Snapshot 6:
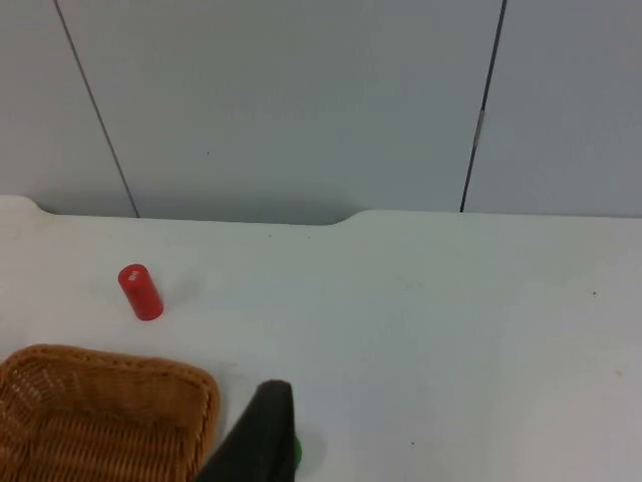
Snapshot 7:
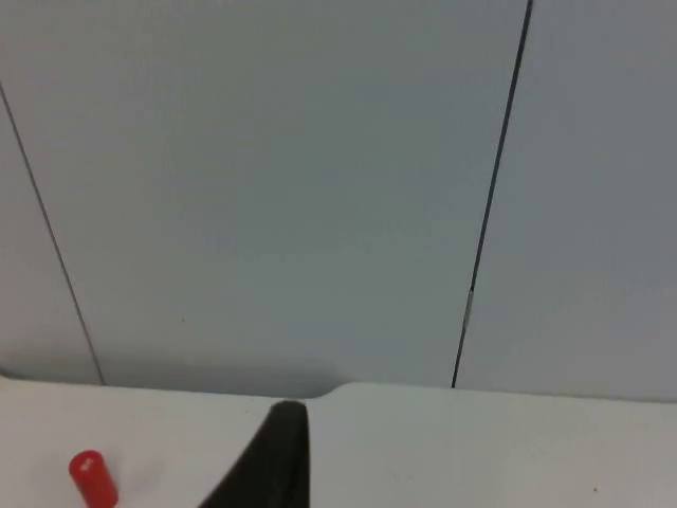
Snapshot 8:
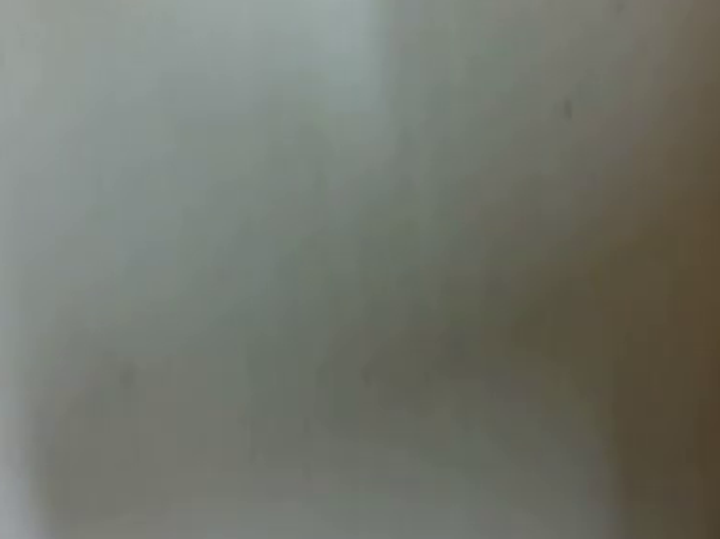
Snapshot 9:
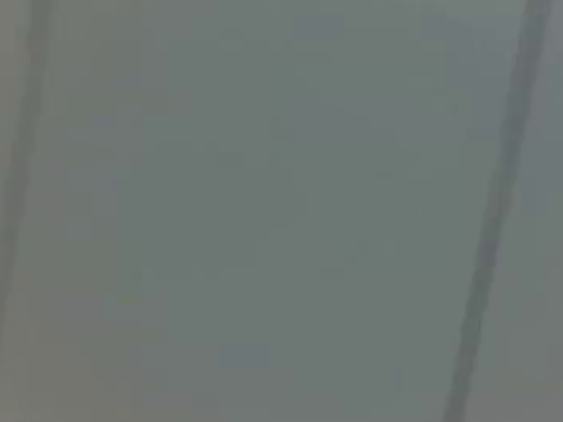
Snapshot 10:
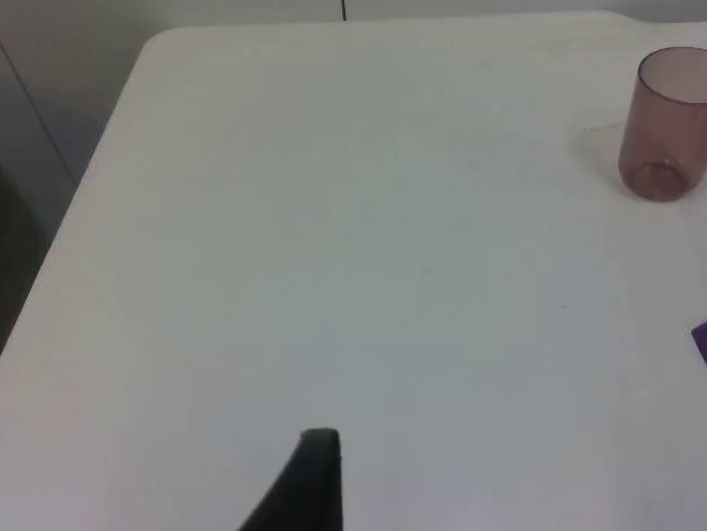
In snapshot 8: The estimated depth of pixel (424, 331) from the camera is 0.12 metres.
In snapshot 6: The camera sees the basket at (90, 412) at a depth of 0.55 metres.
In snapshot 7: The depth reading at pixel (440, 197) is 0.53 metres.
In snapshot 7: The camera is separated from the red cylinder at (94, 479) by 0.55 metres.
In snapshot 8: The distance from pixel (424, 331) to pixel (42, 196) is 0.04 metres.
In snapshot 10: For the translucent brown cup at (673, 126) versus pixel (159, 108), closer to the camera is the translucent brown cup at (673, 126).
